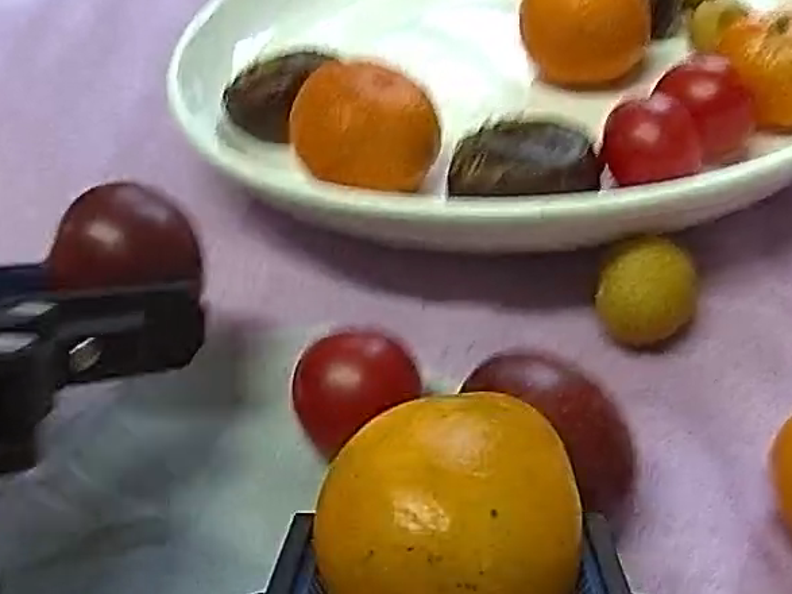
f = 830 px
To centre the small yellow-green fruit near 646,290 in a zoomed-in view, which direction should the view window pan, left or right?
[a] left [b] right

[b] right

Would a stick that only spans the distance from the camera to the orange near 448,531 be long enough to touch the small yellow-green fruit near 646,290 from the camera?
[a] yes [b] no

[b] no

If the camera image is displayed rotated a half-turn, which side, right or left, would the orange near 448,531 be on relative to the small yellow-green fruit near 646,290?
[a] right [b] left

[a] right

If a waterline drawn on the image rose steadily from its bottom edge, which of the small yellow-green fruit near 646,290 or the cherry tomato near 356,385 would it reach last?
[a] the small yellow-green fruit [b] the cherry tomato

[a] the small yellow-green fruit

